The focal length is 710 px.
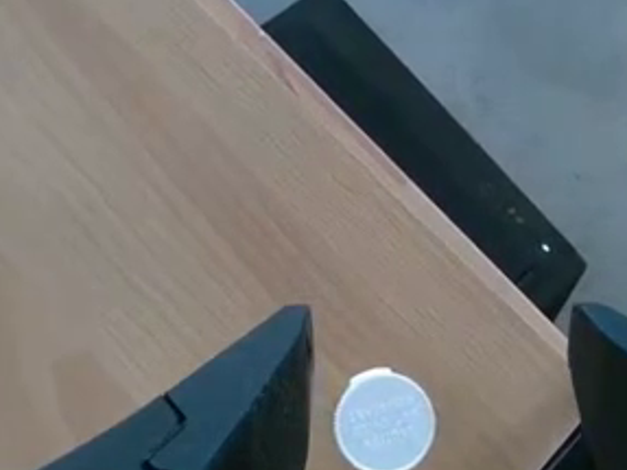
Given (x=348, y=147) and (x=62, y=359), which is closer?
(x=62, y=359)

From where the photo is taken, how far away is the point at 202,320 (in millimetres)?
259

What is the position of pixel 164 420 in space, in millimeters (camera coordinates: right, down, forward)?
(-14, 18, 71)

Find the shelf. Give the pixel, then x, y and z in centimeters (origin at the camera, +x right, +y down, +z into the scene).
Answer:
(3,145), at (-11.3, -3.3, 27.1)

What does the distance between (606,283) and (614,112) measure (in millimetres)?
338

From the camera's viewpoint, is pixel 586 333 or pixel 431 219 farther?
pixel 431 219

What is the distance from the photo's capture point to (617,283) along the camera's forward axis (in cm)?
123.1

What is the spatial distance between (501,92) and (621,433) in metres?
1.304

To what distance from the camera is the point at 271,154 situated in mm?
275

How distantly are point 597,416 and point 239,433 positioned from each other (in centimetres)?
5.1

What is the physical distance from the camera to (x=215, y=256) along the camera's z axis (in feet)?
0.868

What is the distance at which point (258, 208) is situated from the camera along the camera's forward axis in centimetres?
26.9

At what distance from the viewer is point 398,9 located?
134.9 cm

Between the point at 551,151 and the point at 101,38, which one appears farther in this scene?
the point at 551,151

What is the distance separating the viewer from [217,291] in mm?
262

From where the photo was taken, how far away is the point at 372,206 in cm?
27.1

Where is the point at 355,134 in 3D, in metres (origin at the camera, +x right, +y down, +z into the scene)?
(0.017, -0.040, 0.279)

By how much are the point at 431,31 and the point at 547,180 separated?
1.186ft
